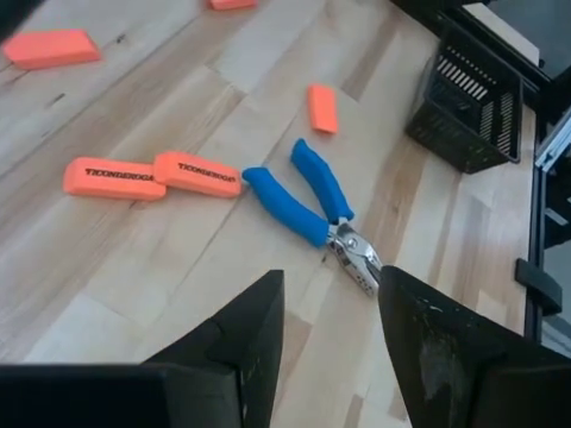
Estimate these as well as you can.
How far do you reckon the point at [182, 226] is from the point at [148, 118], in millimeters? Answer: The estimated distance from the point at [148, 118] to the point at [182, 226] is 88 millimetres.
Is the point at [378, 158] nearer the camera than the point at [182, 226], or is it the reverse? Answer: Of the point at [378, 158] and the point at [182, 226], the one in front from the camera's view is the point at [182, 226].
camera to the point at [144, 67] distance pls
Report lengths in millimeters. Answer: From the viewpoint of this photo, the point at [144, 67] is 302 millimetres away.
am i right that the point at [485, 51] is further from camera than the point at [133, 111] Answer: yes
Camera-to-point at [282, 224] range, in millimeters? Answer: The camera sees the point at [282, 224] at a depth of 285 millimetres.
